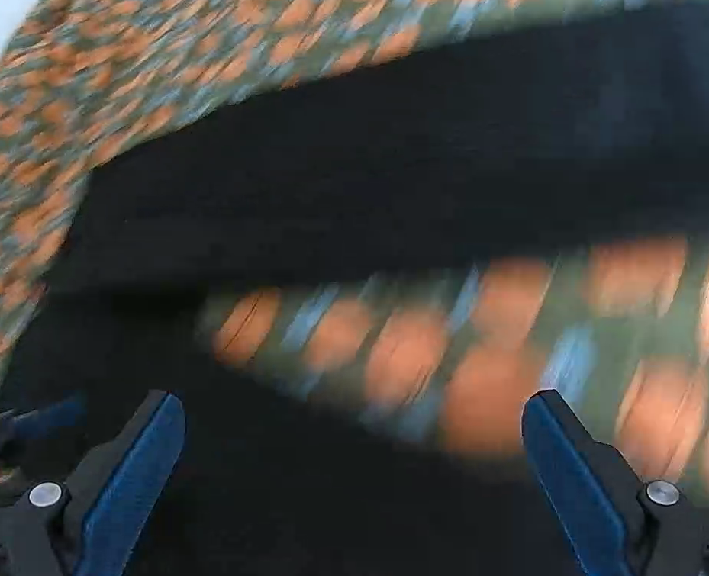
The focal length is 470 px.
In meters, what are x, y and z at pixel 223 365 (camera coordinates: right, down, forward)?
(-0.073, 0.044, 0.256)

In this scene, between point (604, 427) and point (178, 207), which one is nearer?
point (604, 427)

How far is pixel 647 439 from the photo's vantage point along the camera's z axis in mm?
141

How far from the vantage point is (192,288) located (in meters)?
0.298

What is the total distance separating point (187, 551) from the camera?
0.210 m

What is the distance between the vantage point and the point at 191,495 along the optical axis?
222 millimetres

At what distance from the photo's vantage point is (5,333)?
0.493 m

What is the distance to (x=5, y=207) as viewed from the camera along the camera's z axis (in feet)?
1.977

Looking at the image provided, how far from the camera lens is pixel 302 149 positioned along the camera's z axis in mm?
303

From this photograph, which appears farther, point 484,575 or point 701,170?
point 701,170

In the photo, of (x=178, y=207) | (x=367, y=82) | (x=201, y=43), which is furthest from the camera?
(x=201, y=43)

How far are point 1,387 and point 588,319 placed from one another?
565mm

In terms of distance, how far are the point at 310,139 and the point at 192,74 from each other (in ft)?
0.929

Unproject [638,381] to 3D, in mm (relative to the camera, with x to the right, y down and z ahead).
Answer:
(106, 36, 151)

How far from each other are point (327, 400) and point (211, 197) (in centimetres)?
19.4

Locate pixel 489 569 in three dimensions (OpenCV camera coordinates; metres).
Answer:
(0.048, 0.101, 0.141)

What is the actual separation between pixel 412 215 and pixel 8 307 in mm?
569

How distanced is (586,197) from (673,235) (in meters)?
0.043

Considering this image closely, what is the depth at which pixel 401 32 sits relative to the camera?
1.029ft

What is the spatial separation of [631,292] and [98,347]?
0.354m

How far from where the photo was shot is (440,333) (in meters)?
0.205

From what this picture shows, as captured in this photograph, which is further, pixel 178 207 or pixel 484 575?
pixel 178 207

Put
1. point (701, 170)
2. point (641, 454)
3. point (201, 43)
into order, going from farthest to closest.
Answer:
point (201, 43), point (701, 170), point (641, 454)
